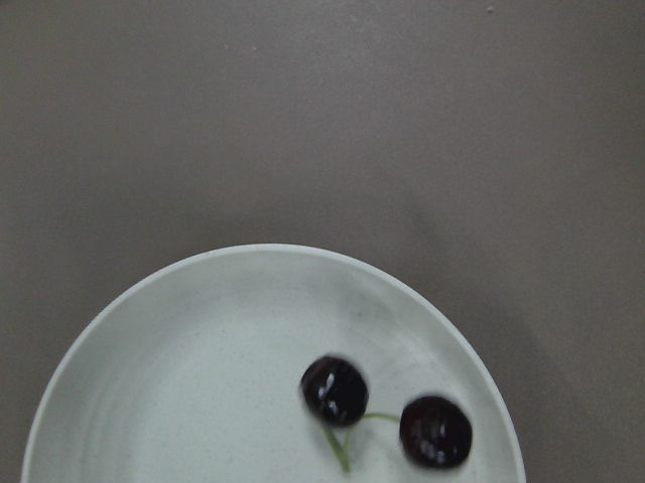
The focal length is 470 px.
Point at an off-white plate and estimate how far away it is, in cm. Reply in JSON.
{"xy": [172, 382], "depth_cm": 20.5}
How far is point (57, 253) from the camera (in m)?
0.229
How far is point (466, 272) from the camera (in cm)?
21.5
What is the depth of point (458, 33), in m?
0.232
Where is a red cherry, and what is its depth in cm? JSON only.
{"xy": [333, 390], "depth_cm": 19.4}
